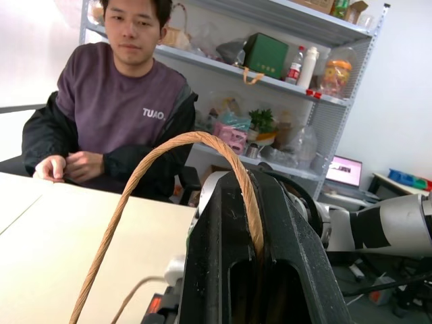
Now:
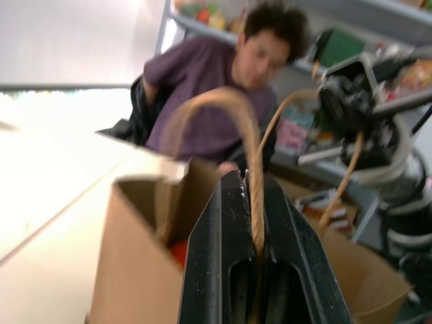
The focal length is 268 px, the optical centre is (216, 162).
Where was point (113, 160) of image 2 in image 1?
[23, 206]
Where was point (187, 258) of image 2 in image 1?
on the gripper
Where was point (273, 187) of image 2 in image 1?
on the gripper
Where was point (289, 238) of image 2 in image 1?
on the gripper
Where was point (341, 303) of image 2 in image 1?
on the gripper
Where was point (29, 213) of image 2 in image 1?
out of view
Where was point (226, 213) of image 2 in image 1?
on the gripper
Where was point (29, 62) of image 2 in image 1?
out of view
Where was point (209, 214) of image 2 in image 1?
on the gripper
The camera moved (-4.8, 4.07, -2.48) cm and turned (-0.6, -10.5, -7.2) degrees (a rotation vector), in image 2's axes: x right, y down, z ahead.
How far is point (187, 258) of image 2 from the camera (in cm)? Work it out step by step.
In image 1: it moves with the camera, so can't triangulate
Estimated depth ~ 6.1 cm
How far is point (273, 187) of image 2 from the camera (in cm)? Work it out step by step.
In image 1: it moves with the camera, so can't triangulate
Estimated depth ~ 7.6 cm
